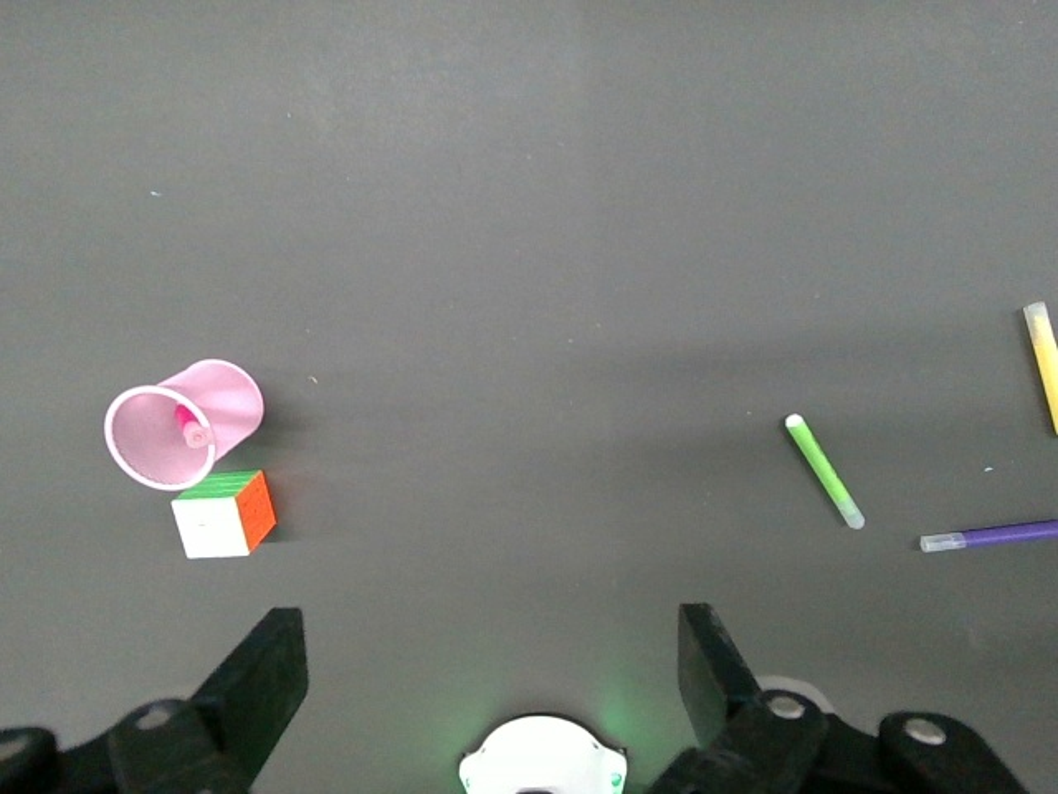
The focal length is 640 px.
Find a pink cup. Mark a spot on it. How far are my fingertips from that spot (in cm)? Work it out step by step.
Where the fingertips would meet: at (493, 646), depth ≈ 16.4 cm
Pink cup: at (171, 429), depth ≈ 54.1 cm
Forward = object depth − fingertip depth = 54.1 − 16.4 = 37.7 cm
Right of the fingertips ≈ -29.8 cm
Down from the fingertips ≈ -4.1 cm
Distance = √(forward² + right² + down²) = √(37.7² + (-29.8)² + (-4.1)²) = 48.2 cm
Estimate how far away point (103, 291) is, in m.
0.577
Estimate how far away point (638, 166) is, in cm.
52.0
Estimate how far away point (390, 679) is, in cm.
70.2
